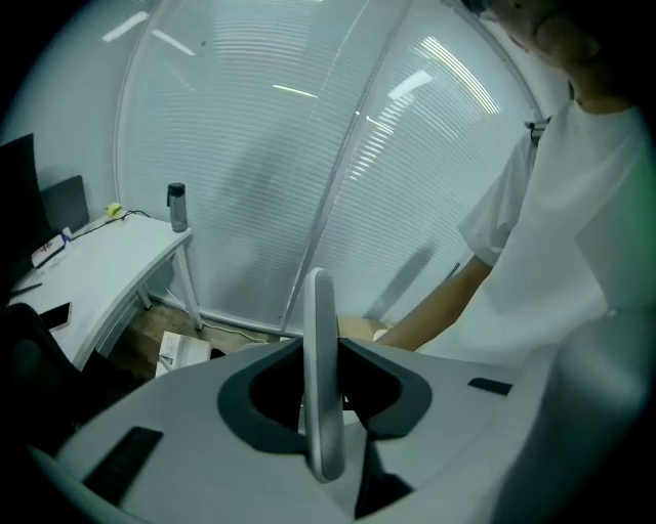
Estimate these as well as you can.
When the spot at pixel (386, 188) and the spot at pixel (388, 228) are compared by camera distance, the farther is the spot at pixel (388, 228).
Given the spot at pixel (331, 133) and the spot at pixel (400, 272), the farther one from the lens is the spot at pixel (400, 272).
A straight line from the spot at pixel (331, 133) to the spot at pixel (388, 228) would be 18.8 in long.
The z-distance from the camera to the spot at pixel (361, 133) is 18.2 in.
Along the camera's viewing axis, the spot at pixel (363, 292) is 36.8 in out.
